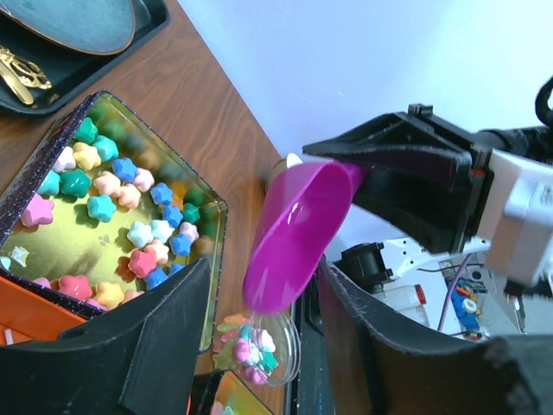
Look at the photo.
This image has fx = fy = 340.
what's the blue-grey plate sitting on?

a black tray

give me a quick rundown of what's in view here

Two robot arms are working at a wood-look table, and the far one is holding a magenta scoop. There's an open bin of colorful star-shaped pieces on the left and a clear container with more of them below the scoop. A dark tray with a blue-grey plate and gold-colored utensils is at the top left, and a white wall is behind.

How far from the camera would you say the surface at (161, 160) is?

around 13.2 inches

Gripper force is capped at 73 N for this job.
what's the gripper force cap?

73 N

